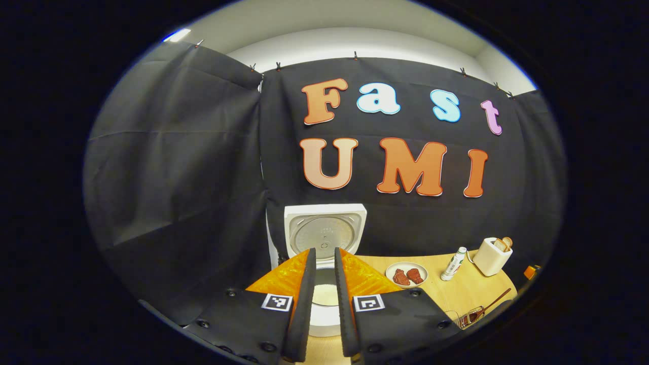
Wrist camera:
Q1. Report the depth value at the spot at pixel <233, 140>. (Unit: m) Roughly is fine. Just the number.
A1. 0.76

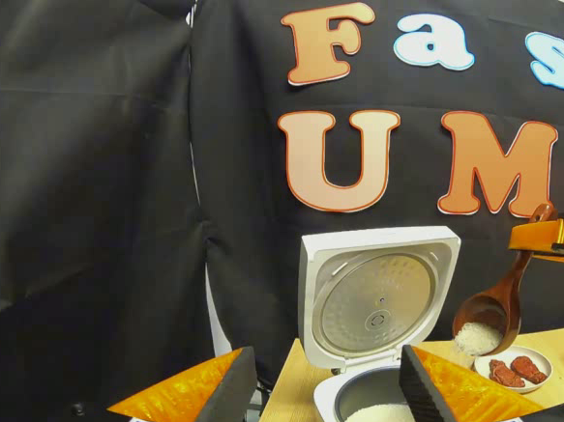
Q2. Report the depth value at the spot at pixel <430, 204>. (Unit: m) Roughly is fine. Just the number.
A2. 0.74

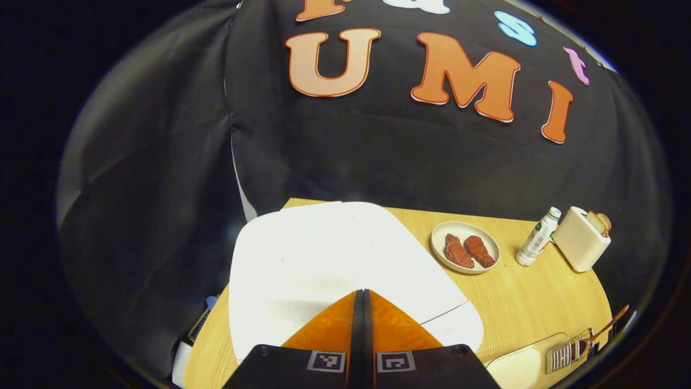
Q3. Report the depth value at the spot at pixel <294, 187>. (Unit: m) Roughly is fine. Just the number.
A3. 0.85

